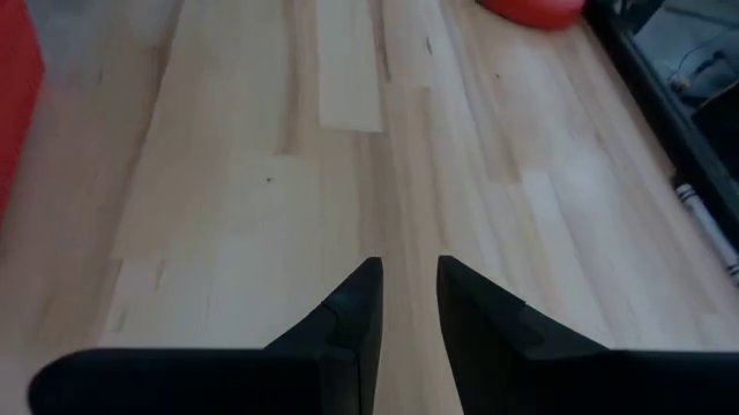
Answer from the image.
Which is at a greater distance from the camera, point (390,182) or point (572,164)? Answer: Point (572,164)
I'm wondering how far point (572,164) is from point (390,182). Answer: 5.8 in
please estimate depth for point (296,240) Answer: 7.5 in
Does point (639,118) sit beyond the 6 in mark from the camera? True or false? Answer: True
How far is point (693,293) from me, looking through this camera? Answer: 9.5 in
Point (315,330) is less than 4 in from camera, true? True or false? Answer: True
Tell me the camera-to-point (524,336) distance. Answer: 2.4 in
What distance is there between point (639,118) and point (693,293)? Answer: 6.6 in
